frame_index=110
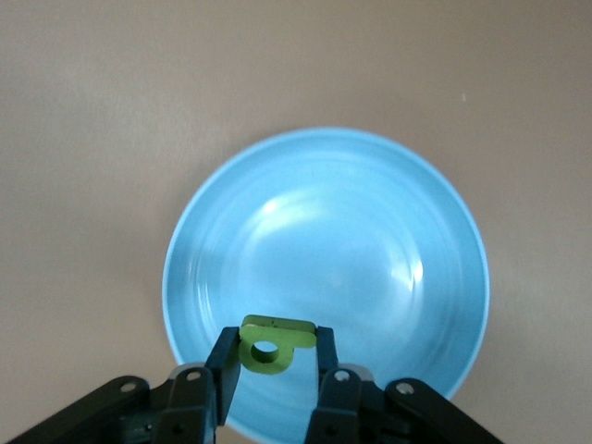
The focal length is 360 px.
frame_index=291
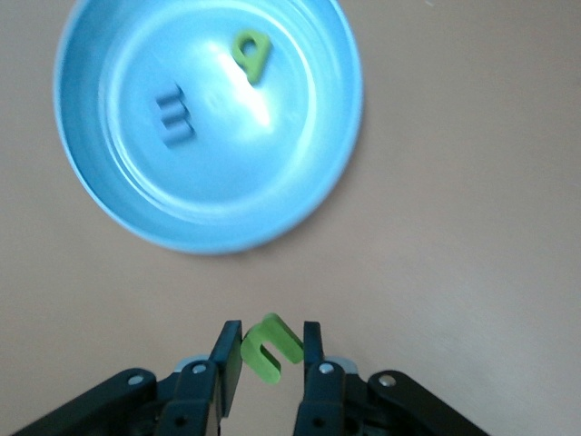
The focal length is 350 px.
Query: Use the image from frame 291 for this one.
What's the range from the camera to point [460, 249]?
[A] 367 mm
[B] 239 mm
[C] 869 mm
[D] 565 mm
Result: B
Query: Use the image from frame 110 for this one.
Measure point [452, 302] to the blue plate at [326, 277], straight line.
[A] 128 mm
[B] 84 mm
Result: B
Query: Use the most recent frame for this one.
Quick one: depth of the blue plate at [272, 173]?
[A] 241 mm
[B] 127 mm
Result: A
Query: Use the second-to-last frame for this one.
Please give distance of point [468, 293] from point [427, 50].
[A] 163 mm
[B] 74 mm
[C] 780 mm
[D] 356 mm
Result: A
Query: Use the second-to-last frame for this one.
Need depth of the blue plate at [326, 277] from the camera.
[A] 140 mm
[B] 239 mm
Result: B
